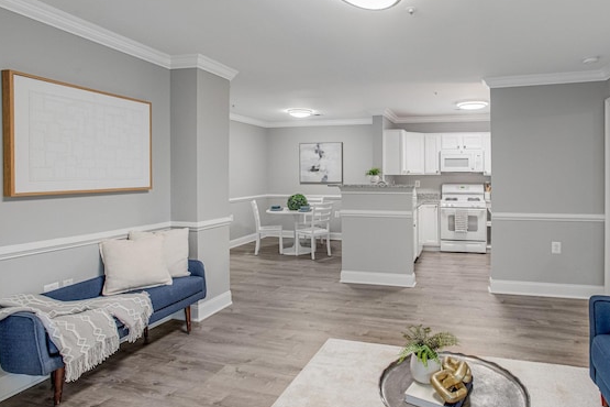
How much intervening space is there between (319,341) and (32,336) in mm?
2021

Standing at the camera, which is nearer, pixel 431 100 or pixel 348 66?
pixel 348 66

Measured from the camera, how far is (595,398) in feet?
8.66

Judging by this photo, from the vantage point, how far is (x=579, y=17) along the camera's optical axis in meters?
3.11

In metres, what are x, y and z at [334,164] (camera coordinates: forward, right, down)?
(9.07, 0.60, -0.79)

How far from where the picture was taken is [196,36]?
11.6 feet

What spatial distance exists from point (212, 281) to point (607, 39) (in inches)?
158

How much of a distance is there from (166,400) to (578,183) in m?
4.55

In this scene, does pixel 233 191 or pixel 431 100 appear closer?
pixel 431 100

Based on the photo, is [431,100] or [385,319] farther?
[431,100]

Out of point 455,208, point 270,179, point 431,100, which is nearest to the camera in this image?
point 431,100

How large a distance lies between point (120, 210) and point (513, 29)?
337 centimetres

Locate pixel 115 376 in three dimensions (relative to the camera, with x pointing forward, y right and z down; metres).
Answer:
(3.03, -1.26, 1.16)

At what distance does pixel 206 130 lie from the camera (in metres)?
4.23

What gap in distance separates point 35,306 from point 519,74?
4834 mm

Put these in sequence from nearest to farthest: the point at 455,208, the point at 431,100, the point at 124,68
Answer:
1. the point at 124,68
2. the point at 431,100
3. the point at 455,208

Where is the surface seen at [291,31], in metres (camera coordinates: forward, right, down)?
(3.43, -0.10, -1.31)

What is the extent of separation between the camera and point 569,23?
10.7ft

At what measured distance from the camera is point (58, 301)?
2873 millimetres

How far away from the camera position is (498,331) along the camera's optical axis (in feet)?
12.6

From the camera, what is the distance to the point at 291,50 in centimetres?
395

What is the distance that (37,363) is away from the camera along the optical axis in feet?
8.04

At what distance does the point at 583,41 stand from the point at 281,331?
11.4ft
